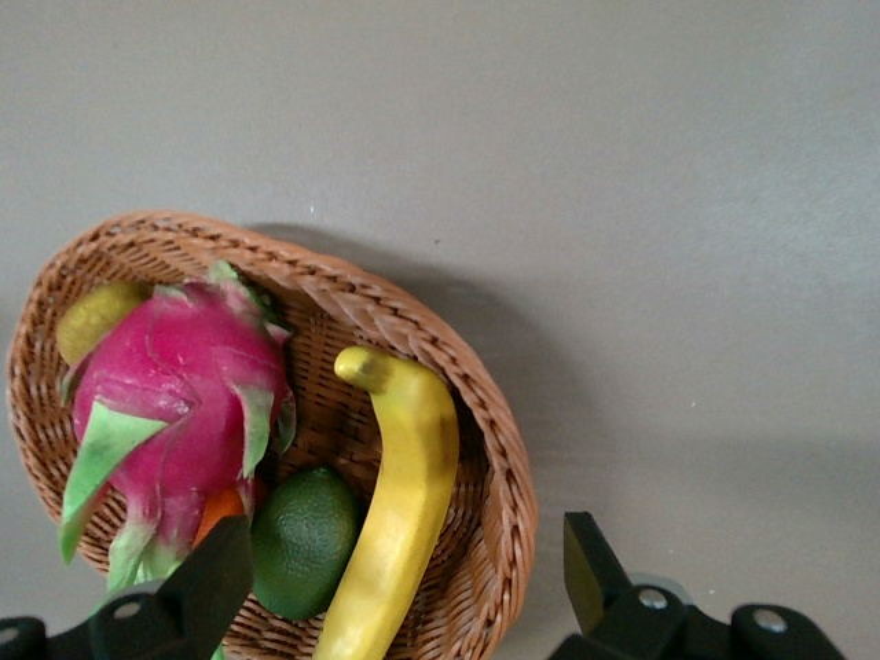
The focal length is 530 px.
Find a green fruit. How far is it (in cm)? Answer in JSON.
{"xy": [307, 539], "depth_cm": 28.4}
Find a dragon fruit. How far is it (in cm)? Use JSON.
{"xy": [173, 400], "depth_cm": 25.6}
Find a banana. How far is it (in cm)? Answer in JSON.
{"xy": [391, 508], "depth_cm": 27.5}
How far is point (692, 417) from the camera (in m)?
0.28
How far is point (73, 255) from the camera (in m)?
0.30
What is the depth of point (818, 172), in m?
0.25
